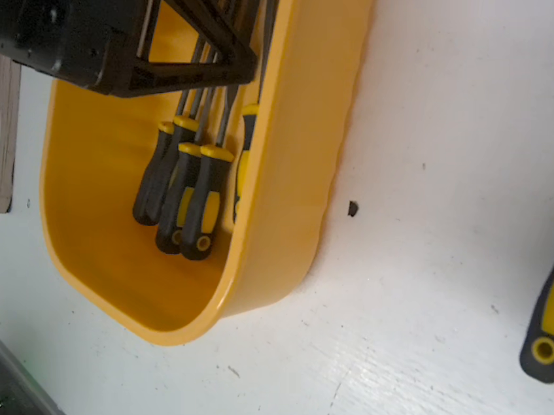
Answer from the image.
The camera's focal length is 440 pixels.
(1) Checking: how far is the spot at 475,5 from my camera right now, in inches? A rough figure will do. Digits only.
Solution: 7
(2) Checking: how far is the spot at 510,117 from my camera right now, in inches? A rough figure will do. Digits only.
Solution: 6
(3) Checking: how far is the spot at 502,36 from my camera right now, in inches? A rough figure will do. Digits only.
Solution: 6
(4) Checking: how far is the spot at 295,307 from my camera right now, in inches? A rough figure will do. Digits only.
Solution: 9
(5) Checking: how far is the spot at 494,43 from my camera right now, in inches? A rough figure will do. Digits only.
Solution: 7
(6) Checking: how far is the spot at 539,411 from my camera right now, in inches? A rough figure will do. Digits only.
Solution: 6
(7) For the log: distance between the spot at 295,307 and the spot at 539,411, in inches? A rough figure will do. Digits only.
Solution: 5
